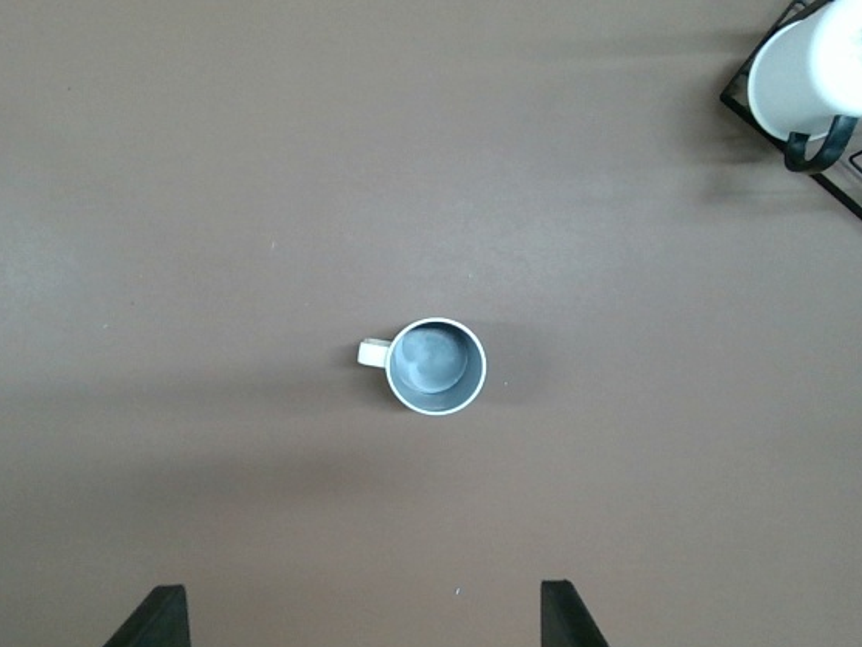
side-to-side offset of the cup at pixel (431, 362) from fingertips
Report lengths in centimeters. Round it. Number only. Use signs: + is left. -4
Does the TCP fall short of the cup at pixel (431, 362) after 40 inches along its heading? No
